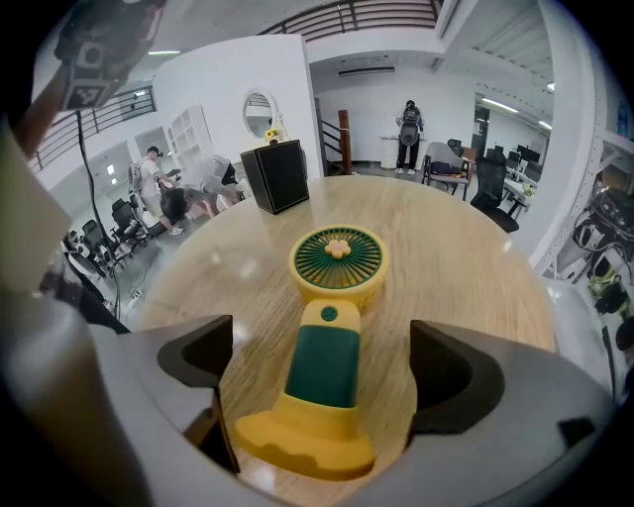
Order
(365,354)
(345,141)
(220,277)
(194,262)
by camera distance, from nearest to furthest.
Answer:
(365,354), (220,277), (194,262), (345,141)

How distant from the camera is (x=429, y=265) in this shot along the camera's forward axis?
0.439 feet

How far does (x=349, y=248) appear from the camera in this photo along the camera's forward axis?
122 millimetres

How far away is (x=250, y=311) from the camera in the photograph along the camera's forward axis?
0.127 metres

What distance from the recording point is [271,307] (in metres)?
0.128

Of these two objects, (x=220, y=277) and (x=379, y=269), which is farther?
(x=220, y=277)

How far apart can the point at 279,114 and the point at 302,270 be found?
81.01 inches

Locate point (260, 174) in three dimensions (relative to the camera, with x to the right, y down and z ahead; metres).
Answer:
(-0.096, -0.124, 0.225)

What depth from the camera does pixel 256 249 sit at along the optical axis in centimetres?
20.0

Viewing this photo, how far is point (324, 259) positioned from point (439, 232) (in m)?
0.168

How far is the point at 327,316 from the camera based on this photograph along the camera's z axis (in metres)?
0.094

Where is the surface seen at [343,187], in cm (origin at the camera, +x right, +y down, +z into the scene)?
(5.9, -14.6, 33.6)

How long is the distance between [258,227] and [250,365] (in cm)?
20.7

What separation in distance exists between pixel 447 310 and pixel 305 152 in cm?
195.9

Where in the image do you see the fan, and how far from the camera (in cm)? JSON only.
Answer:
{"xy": [335, 297], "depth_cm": 10.2}

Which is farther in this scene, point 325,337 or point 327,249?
point 327,249

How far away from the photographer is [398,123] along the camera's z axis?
2.187m

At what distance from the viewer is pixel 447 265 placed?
12.9 centimetres
